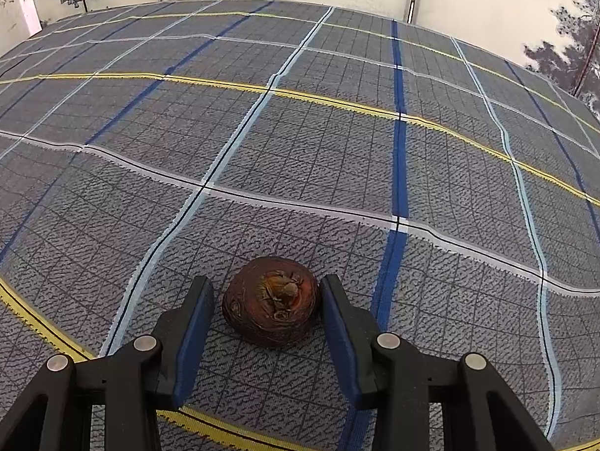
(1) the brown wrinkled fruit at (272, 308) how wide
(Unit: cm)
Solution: 3.6 centimetres
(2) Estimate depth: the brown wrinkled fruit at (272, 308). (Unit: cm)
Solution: 10.5 centimetres
